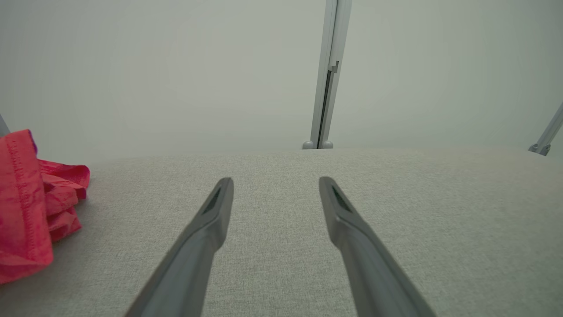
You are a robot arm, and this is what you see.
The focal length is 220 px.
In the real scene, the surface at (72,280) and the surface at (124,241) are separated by 51 millimetres, point to point.
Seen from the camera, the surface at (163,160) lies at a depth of 385 millimetres.
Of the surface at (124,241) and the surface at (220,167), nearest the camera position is the surface at (124,241).
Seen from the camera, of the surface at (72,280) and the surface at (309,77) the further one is the surface at (309,77).
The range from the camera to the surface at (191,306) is 60 millimetres.
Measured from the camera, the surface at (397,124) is 781 millimetres away.
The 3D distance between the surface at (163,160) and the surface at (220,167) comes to 115 millimetres.
